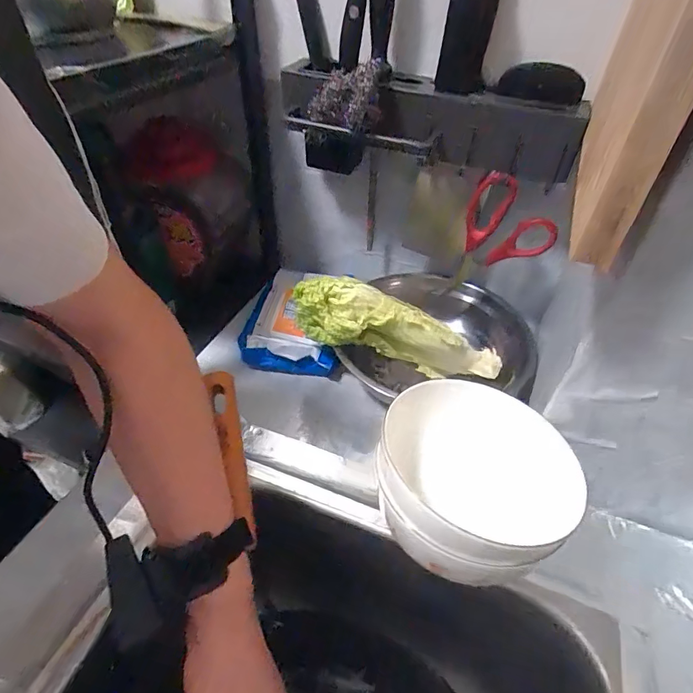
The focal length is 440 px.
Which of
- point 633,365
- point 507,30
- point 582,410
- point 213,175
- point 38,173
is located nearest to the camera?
point 38,173

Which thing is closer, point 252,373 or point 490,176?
point 490,176

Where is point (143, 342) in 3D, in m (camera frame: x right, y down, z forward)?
(-0.150, -0.003, 0.327)

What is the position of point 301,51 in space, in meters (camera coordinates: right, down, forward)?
(-0.050, -0.325, 0.486)

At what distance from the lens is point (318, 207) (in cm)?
59.6

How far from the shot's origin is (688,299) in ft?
0.864

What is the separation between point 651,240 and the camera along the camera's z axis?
255mm

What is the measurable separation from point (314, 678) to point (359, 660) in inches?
1.80

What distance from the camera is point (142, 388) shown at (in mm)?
323

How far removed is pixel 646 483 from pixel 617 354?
0.447 ft

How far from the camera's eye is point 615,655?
0.332m

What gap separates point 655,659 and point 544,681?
0.277 feet

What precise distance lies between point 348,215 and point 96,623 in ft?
1.629

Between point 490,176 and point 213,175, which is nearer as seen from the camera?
point 490,176

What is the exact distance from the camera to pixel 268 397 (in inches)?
19.85

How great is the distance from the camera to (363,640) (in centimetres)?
40.6

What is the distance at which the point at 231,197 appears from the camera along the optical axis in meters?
0.622

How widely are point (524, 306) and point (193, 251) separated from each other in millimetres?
440

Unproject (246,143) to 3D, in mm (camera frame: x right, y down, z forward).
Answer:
(-130, -263, 573)

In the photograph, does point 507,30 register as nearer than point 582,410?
No

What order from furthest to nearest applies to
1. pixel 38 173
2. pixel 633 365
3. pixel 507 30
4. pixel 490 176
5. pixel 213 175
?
pixel 213 175 > pixel 507 30 > pixel 490 176 > pixel 633 365 > pixel 38 173

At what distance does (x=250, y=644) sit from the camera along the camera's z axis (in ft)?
0.991

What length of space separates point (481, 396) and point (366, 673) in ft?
0.903
